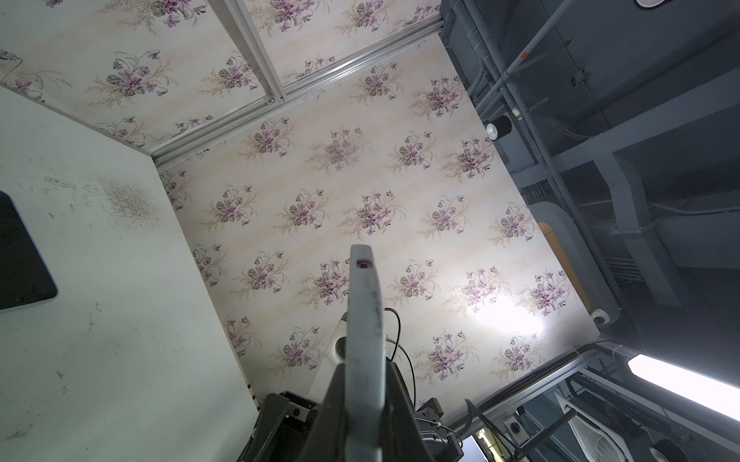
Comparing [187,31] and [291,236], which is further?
[291,236]

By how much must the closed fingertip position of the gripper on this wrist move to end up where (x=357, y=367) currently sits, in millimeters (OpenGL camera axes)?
(-1, 16, 25)

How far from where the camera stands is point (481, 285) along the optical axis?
0.796m

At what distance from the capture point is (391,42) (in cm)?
81.2

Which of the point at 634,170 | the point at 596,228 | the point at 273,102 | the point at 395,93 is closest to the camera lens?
the point at 273,102

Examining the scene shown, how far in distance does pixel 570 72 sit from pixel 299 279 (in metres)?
3.140

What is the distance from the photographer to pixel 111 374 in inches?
14.55

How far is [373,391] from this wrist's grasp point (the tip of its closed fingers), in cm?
2.7

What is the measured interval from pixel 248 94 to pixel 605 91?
9.913 feet

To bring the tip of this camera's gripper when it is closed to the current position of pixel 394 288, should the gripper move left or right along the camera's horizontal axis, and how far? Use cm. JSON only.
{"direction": "right", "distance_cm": 8.9}

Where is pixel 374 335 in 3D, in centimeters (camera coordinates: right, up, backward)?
(0.3, -2.7, -7.1)

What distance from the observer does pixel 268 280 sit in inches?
30.33

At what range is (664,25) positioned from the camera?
5.900 ft

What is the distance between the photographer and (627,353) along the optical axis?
66.6cm

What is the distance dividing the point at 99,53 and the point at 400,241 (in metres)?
0.762

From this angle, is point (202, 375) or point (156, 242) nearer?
point (202, 375)

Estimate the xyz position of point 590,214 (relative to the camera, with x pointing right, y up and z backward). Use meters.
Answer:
(2.043, 0.112, -2.348)

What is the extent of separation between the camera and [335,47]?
74.4 centimetres

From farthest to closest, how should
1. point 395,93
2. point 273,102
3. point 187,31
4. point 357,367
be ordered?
point 395,93 > point 273,102 > point 187,31 > point 357,367

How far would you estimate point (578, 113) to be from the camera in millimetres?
2494

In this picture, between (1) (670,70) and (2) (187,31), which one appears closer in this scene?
(2) (187,31)

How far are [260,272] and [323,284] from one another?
0.189 m

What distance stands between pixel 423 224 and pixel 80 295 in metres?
0.742

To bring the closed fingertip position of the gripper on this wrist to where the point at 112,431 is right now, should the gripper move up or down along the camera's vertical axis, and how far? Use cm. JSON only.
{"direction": "down", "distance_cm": 20.0}

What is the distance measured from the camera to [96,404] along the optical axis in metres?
0.337

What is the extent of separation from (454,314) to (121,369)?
2.463ft

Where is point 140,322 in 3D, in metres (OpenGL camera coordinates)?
(-0.389, -0.153, -0.451)
